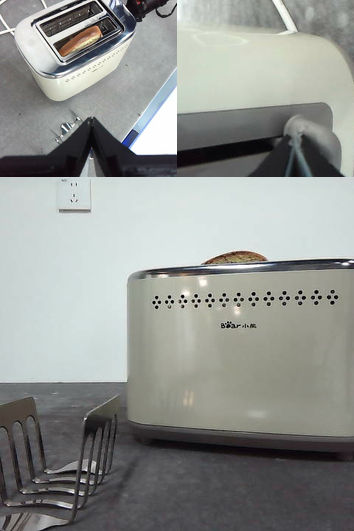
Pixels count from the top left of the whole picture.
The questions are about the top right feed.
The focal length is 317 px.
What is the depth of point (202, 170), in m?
0.129
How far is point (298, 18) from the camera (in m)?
0.260
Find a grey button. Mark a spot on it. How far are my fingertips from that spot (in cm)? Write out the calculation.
Where the fingertips would meet: at (301, 140), depth ≈ 13.4 cm
Grey button: at (319, 131), depth ≈ 14.4 cm
Ahead = object depth − fingertip depth = 14.4 − 13.4 = 1.0 cm
Right of the fingertips ≈ 0.8 cm
Down from the fingertips ≈ -0.2 cm
Straight-line distance = √(ahead² + right² + down²) = √(1.0² + 0.8² + (-0.2)²) = 1.3 cm
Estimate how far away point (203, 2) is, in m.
0.420
